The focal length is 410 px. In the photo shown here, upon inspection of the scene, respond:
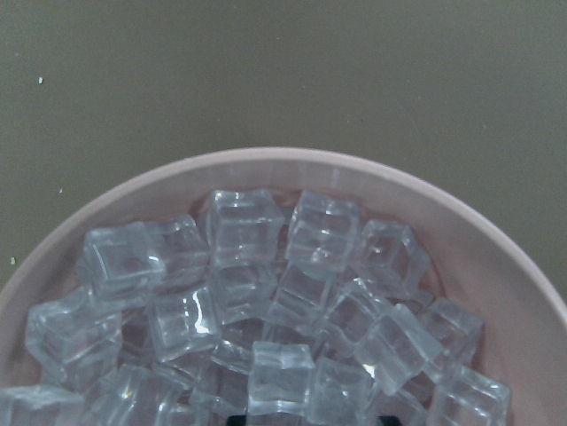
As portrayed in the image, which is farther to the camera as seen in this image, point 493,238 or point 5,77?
point 5,77

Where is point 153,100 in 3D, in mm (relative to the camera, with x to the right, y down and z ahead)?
(-70, -61, 221)

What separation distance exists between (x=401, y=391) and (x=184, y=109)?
6.73 inches

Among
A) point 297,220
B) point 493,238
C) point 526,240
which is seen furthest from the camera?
point 526,240

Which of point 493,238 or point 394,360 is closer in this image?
point 493,238

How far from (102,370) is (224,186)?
82 mm

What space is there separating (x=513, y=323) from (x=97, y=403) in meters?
0.152

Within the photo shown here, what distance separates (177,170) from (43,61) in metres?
0.160

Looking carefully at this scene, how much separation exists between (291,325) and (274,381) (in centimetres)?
2.2

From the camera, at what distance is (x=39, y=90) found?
224 millimetres

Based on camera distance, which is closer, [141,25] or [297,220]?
[297,220]

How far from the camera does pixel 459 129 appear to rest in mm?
214

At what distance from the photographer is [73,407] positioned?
142 mm

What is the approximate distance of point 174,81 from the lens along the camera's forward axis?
221mm

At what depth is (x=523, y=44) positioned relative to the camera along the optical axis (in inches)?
8.36

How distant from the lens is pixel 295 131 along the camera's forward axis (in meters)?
0.218

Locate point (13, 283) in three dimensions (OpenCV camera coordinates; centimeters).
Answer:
(-8.2, 2.1, 12.4)

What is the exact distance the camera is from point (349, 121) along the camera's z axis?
0.217 meters

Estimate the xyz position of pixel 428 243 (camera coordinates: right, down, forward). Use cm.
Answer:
(5.4, 1.0, 15.3)

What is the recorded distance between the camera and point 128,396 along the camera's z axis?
157mm

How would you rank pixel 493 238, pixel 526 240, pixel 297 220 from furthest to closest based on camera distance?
1. pixel 526 240
2. pixel 297 220
3. pixel 493 238

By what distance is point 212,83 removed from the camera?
22.0cm

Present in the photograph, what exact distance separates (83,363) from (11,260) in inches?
4.78
